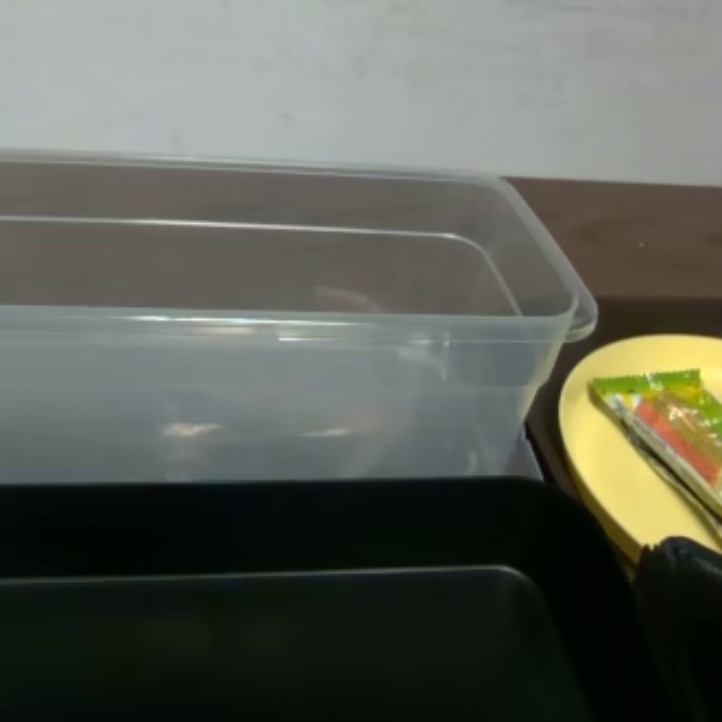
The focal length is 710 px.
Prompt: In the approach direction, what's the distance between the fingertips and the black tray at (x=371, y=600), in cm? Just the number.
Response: 11.7

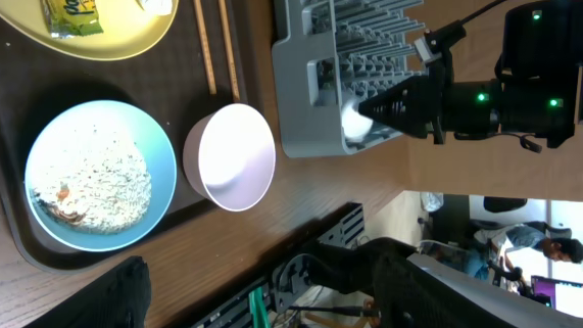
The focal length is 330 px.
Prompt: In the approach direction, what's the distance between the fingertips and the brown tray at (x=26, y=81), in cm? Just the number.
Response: 18.5

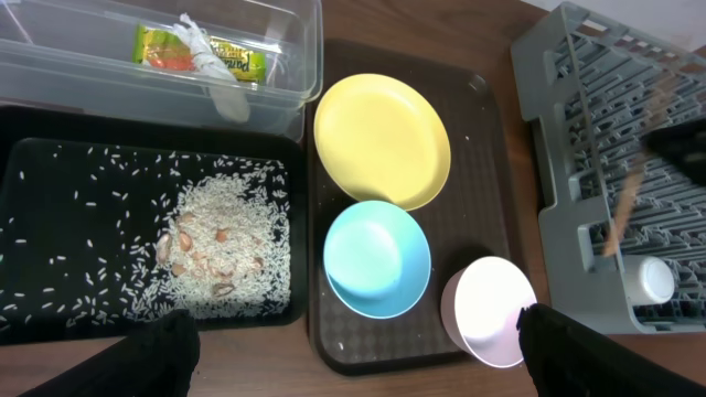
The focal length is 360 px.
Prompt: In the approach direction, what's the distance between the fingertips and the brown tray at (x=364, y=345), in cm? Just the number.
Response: 20.1

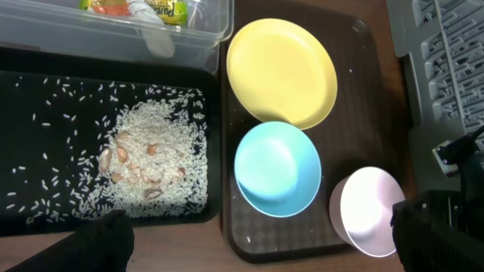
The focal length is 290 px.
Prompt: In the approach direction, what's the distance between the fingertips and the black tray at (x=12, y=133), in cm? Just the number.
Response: 19.9

